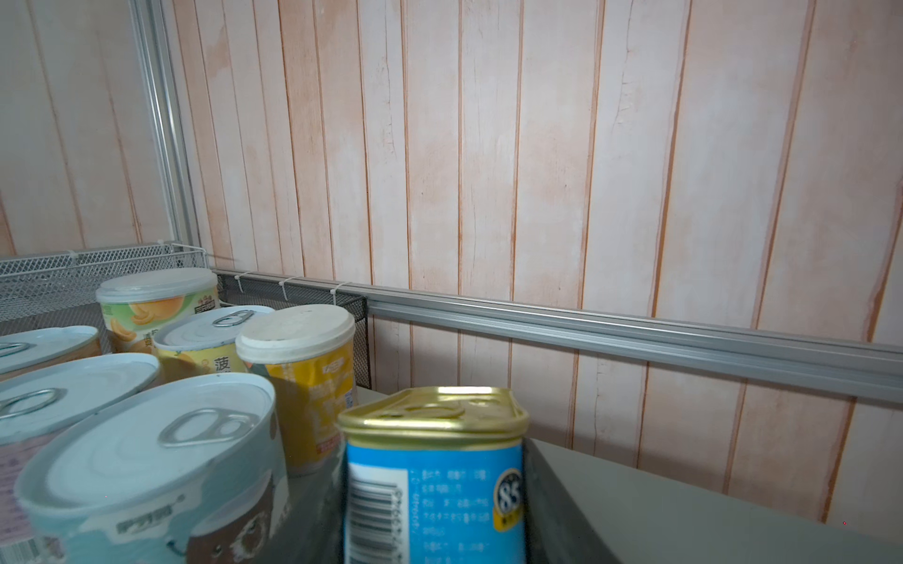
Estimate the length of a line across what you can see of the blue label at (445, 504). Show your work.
True size ≈ 4.1 cm
Endpoints: (347, 504), (523, 504)
Size in the image = 523 - 347 = 176 px
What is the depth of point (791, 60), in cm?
24.0
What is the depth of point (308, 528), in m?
0.07
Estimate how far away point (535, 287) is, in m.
0.36
